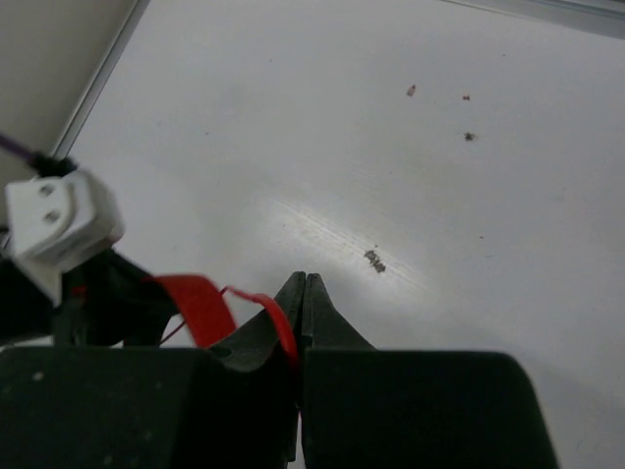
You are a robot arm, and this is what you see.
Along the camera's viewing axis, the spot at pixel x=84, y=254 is 21.5 cm out.
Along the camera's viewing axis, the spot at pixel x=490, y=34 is 41.9 cm out.
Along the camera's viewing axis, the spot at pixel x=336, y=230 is 44.5 cm out.
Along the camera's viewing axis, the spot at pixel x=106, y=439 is 3.0 cm out.
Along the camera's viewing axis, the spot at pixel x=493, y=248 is 38.1 cm out.
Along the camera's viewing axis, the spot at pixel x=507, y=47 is 41.0 cm out.
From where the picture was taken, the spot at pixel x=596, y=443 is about 32.4 cm away.
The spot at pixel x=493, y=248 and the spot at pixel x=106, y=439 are 40.2 cm apart.
